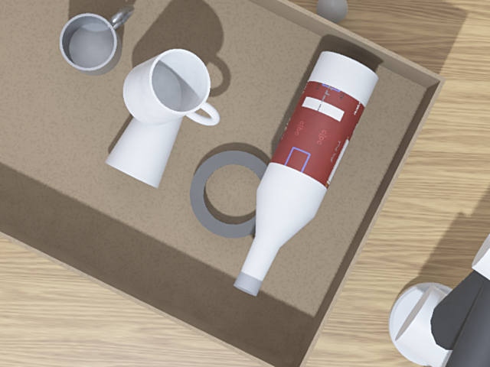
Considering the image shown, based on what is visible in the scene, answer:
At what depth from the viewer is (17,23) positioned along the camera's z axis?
243.8 centimetres

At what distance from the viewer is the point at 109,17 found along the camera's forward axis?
243.8cm

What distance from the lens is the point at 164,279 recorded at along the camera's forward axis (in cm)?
243.6

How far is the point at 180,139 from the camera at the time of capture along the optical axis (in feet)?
7.996

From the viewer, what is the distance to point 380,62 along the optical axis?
2.395 meters

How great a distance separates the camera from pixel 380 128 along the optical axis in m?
2.437

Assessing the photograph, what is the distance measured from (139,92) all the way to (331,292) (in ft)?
1.112

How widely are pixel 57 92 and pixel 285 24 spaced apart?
302mm

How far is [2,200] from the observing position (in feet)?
7.994

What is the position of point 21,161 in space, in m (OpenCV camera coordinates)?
(-0.282, -0.028, 2.437)

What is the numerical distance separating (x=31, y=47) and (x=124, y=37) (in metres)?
0.118

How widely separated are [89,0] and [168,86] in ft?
0.539

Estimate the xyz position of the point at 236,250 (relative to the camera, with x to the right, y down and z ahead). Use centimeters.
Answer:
(-1.0, 8.5, 243.6)

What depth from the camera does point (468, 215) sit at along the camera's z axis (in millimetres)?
2439
